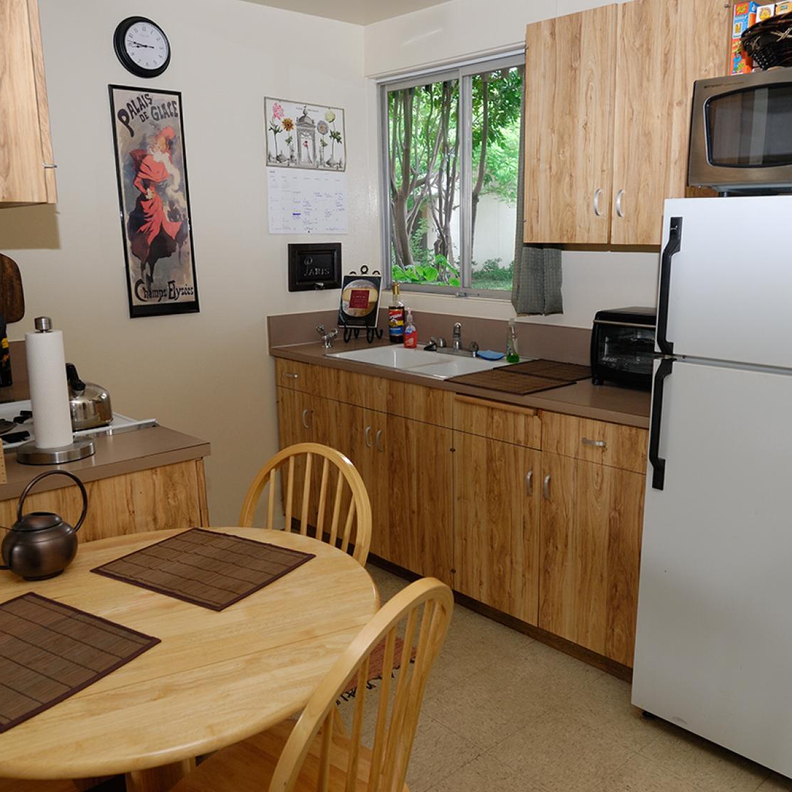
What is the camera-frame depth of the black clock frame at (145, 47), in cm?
312.9
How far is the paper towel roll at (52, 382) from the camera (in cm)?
201.0
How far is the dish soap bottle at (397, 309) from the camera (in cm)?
392.8
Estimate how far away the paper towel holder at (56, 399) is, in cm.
202.7
